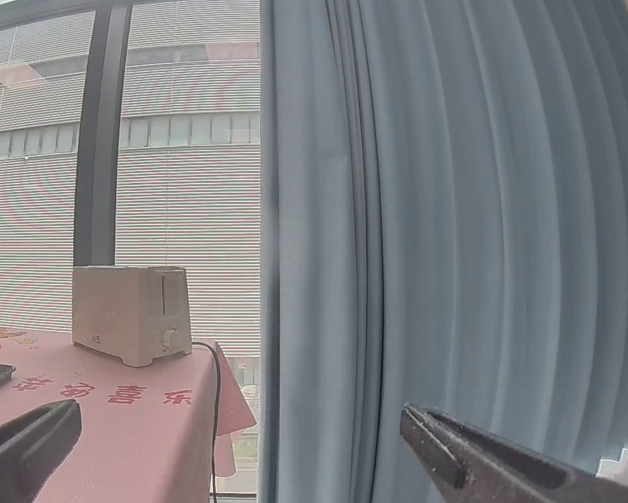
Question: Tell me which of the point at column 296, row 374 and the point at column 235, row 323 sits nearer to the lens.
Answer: point at column 296, row 374

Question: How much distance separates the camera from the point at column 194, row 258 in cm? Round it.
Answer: 105

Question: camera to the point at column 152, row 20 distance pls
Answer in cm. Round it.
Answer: 103

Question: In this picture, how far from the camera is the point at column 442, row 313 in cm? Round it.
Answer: 97

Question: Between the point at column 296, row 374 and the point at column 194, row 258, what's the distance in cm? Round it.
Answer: 48

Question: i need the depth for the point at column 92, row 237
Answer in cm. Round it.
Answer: 92

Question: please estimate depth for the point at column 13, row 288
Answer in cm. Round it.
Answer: 96

